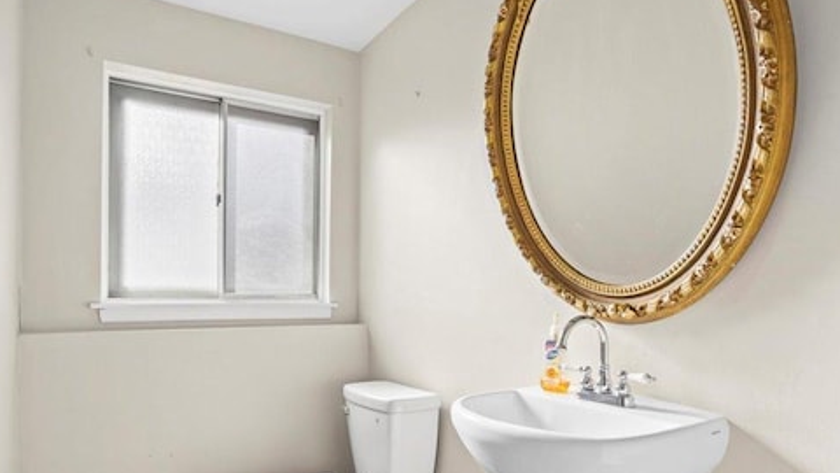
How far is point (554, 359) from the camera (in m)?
1.482
